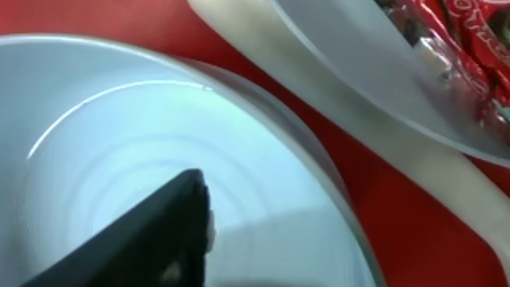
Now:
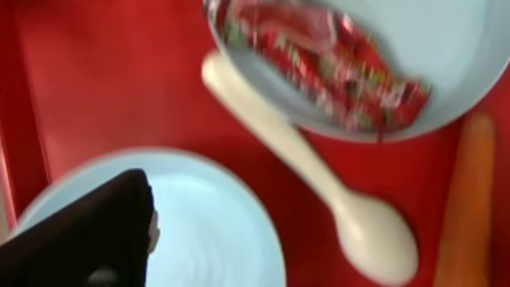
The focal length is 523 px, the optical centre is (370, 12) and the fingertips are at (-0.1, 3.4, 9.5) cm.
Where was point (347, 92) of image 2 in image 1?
[494, 34]
